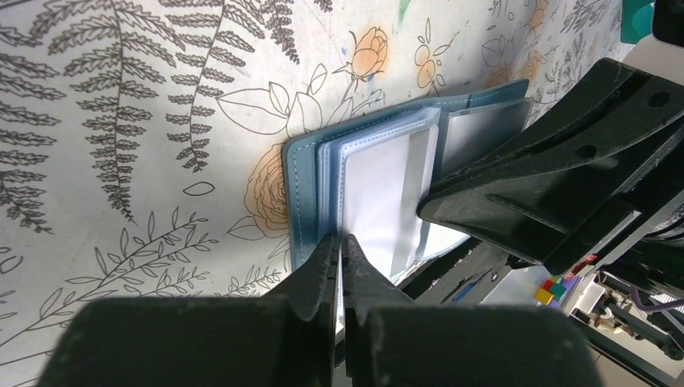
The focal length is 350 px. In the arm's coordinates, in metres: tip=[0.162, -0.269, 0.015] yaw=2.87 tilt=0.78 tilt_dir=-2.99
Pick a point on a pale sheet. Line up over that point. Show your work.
Pale sheet: pixel (379, 201)
Going straight down, the gripper lands at: (324, 230)
Offset right in the image: about 0.020 m
Offset up in the image: about 0.013 m
Image right, in the arm's axes = (cos(yaw), sin(yaw)) = (cos(2.87), sin(2.87)) = (-0.963, 0.268)
Image up, in the arm's axes = (-sin(yaw), cos(yaw)) = (-0.268, -0.963)
Move = offset right * image right + offset up * image up = 0.020 * (-0.963, 0.268) + 0.013 * (-0.268, -0.963) = (-0.023, -0.007) m
Goal = tip + move = (0.162, -0.269) + (-0.023, -0.007) = (0.139, -0.276) m
Length of the move = sqrt((-0.023)^2 + (-0.007)^2) = 0.024 m
Lined up before moving (within 0.02 m)? 0.024 >= 0.02, so no
